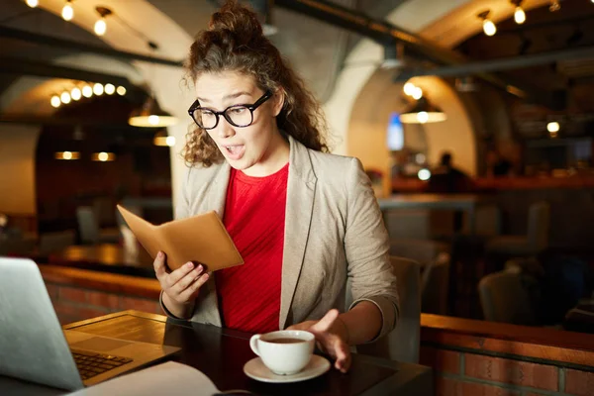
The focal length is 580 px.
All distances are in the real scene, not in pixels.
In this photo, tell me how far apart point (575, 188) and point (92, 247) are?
6.72 m

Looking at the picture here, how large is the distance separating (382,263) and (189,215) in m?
0.58

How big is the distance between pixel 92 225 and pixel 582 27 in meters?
6.83

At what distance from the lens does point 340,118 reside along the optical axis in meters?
7.41

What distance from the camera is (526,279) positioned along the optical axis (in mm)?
2855

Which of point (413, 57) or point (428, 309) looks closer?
point (428, 309)

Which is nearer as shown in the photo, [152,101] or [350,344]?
[350,344]

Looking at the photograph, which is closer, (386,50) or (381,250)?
(381,250)

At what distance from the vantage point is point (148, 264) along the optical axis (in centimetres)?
386

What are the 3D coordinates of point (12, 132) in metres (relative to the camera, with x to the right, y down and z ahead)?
(-5.86, -1.36, 12.00)

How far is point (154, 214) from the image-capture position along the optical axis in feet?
40.8

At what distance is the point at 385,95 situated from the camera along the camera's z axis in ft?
25.9

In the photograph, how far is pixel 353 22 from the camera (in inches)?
221

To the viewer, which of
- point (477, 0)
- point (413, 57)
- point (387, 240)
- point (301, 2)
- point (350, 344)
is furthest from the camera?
point (413, 57)

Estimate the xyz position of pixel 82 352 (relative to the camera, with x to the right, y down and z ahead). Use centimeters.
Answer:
(-45, 33, 123)

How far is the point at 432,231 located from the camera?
22.4 feet

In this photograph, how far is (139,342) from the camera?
1.32 meters

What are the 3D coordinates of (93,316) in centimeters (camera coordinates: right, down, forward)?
(-112, 65, 321)

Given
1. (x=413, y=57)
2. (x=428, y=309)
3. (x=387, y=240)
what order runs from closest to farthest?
1. (x=387, y=240)
2. (x=428, y=309)
3. (x=413, y=57)

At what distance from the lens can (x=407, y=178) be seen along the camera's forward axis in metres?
11.9

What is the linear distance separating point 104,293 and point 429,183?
756 cm

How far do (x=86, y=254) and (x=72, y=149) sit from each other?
33.7ft

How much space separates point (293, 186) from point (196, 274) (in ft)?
1.19
